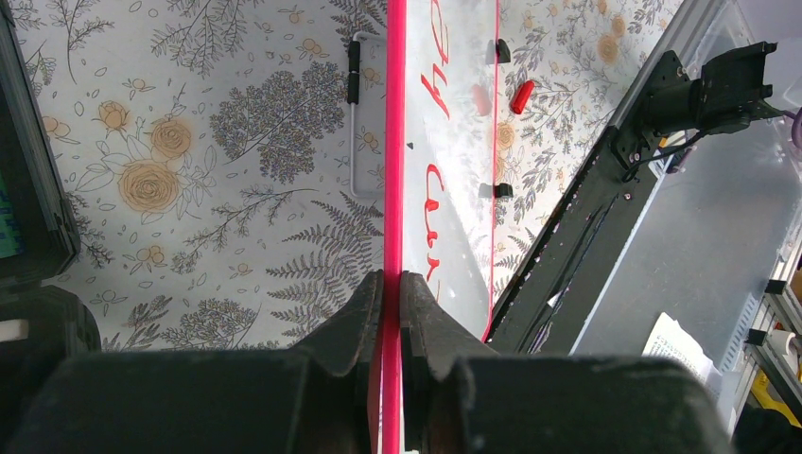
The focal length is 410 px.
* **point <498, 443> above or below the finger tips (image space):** below
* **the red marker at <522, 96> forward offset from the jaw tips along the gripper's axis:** 0.335 m
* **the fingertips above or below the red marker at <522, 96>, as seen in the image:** below
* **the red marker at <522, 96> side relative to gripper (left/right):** right
